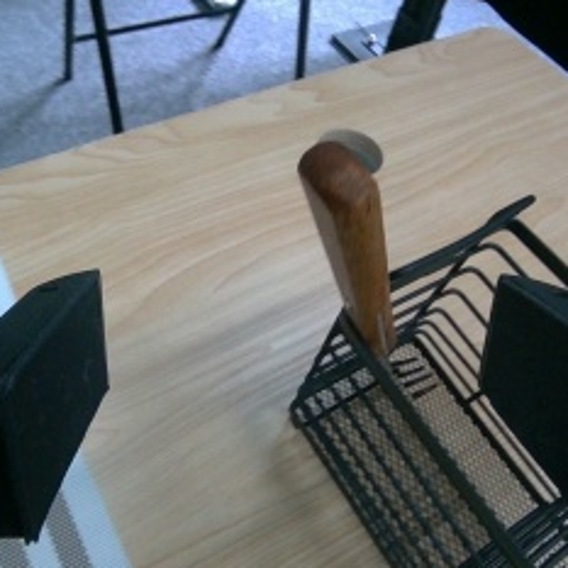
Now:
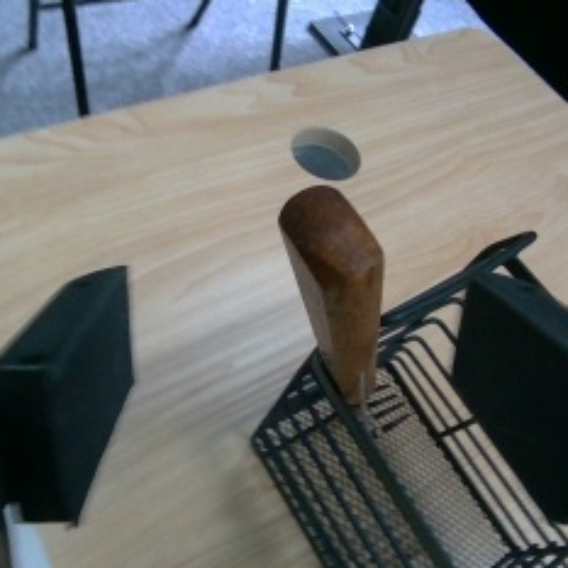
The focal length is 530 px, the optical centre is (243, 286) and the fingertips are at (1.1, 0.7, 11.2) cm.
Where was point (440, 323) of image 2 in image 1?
[461, 295]
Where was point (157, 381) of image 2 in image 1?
[199, 364]
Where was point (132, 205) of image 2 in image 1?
[172, 208]
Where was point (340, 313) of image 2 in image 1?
[349, 239]
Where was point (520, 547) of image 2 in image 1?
[548, 501]
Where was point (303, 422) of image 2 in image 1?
[343, 391]
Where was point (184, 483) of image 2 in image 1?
[230, 453]
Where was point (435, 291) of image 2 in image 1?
[447, 250]
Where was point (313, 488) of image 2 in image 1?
[355, 454]
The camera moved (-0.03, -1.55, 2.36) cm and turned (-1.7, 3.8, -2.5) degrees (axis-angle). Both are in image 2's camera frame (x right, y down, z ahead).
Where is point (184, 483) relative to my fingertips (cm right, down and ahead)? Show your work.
In image 1: (230, 453)
Lens distortion: small
Without the rotation = (230, 453) rotated by (1.7, -3.8, 2.5) degrees = (188, 435)
Shift in y = 435 - 483 = -48 px
Pixels from centre = 435 - 286 = 149 px
Depth = (focal length * move down - pixels from centre * move ahead) / shift = (530 * (-1.55) - 149 * 2.36) / (-48) = (-821.5 - 351.64) / (-48) = -1173.14 / (-48) = 24.4 cm
Right of the camera = (x - centre x) * depth / focal length = (184 - 243) * 24.4 / 530 = -2.7 cm
Down from the camera = (y - centre y) * depth / focal length = (483 - 286) * 24.4 / 530 = 9.1 cm
Offset = (right, down, depth) - fingertips = (-2.7, 9.1, 24.4) - (1.1, 0.7, 11.2) = (-3.8, 8.4, 13.2) cm
Would closing now pinch that exact spot? no
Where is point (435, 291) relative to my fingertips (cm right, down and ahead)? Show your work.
In image 1: (447, 250)
Lens distortion: small
Without the rotation = (447, 250) rotated by (1.7, -3.8, 2.5) degrees = (410, 243)
Shift in y = 243 - 291 = -48 px
Pixels from centre = 243 - 286 = -43 px
Depth = (focal length * move down - pixels from centre * move ahead) / shift = (530 * (-1.55) - (-43) * 2.36) / (-48) = (-821.5 - (-101.48)) / (-48) = -720.02 / (-48) = 15.0 cm
Right of the camera = (x - centre x) * depth / focal length = (435 - 243) * 15.0 / 530 = 5.4 cm
Down from the camera = (y - centre y) * depth / focal length = (291 - 286) * 15.0 / 530 = 0.1 cm
Offset = (right, down, depth) - fingertips = (5.4, 0.1, 15.0) - (1.1, 0.7, 11.2) = (4.3, -0.6, 3.8) cm
Would closing now pinch that exact spot? no
